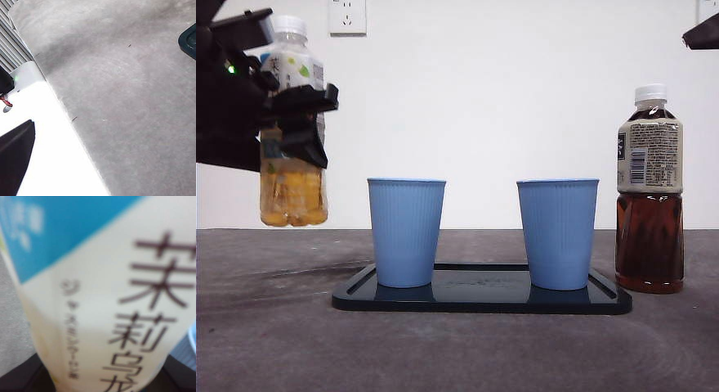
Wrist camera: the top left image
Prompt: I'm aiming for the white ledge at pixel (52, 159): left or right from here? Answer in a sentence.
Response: Relative to the gripper, the white ledge at pixel (52, 159) is on the left.

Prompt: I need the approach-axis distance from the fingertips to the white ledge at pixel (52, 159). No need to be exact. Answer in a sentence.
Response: In the gripper's forward direction, the gap from the tips to the white ledge at pixel (52, 159) measures 19 centimetres.

